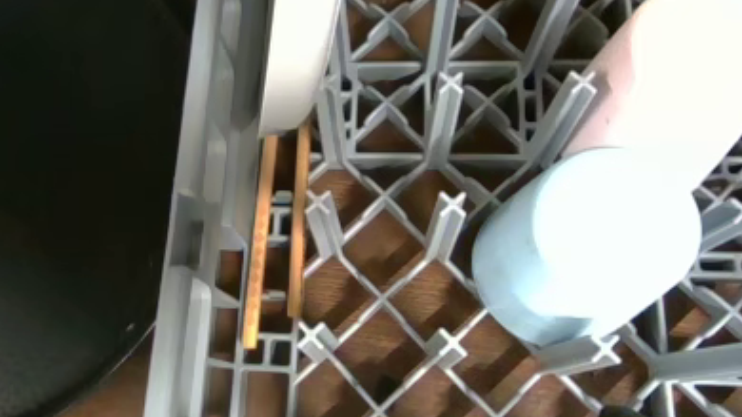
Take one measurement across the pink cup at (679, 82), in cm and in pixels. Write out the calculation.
True span ≈ 5.9 cm
Edge pixels: (617, 32), (741, 133)
Apparent span = √((741 − 617)² + (133 − 32)²) = 160 px
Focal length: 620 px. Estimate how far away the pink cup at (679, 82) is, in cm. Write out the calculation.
Distance = focal length × true span ÷ apparent span = 620 × 5.9 ÷ 160 = 22.9 cm
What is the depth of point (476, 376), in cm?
30.7
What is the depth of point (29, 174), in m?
0.38
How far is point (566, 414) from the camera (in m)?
0.30
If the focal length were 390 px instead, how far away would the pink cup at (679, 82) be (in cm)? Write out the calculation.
Distance = focal length × true span ÷ apparent span = 390 × 5.9 ÷ 160 = 14.4 cm
